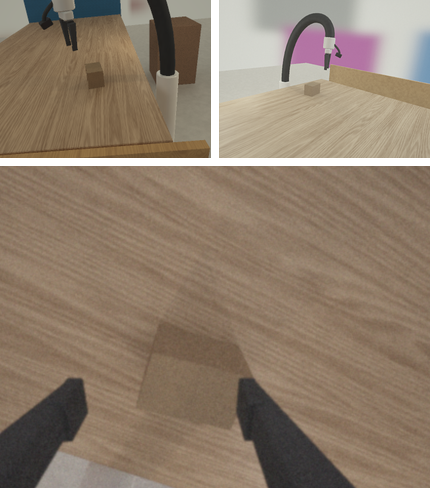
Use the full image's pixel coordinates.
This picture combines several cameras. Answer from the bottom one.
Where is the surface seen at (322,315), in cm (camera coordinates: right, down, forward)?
(12.2, -1.5, 30.3)

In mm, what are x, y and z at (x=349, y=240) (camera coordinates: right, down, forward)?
(138, -91, 273)

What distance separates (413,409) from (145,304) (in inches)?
15.44

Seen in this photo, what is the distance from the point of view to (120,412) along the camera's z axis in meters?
0.320

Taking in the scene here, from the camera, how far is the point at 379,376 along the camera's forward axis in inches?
13.74

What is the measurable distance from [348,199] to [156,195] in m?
0.189

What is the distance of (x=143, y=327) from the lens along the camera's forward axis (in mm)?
279

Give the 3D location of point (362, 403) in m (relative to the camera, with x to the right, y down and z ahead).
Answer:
(0.195, 0.103, 0.363)

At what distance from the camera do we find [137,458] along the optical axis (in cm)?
35.4

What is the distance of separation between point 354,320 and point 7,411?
452 mm

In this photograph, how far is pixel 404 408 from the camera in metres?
0.376

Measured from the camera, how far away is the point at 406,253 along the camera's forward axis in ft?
0.945

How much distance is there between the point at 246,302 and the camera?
284 millimetres

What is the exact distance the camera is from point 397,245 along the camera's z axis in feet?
0.928

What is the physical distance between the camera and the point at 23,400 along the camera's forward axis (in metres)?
0.294

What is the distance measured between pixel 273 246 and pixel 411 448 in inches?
14.90
